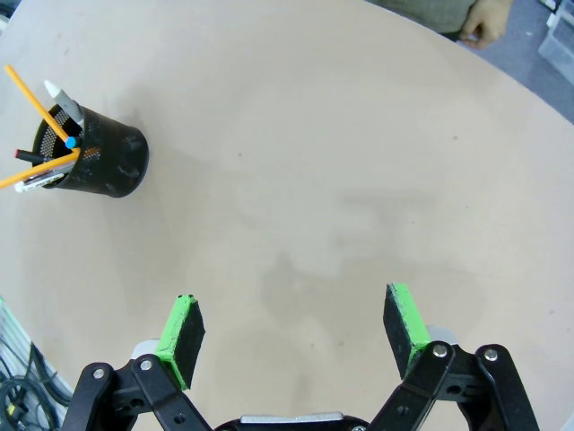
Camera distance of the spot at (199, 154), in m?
The depth is 0.305 m.
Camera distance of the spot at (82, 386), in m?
The depth is 0.073 m.
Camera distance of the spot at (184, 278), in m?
The depth is 0.306 m.
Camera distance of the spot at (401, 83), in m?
The depth is 0.269 m.
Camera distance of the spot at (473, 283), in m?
The depth is 0.253 m.
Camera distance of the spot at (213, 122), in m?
The depth is 0.304 m.
